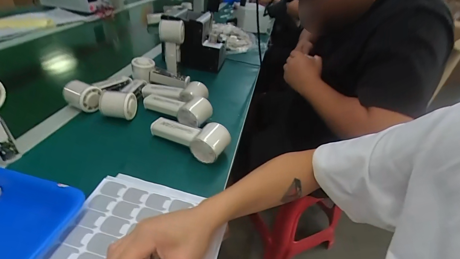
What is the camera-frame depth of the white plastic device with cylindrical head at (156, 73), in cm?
65.2
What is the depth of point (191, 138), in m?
0.441
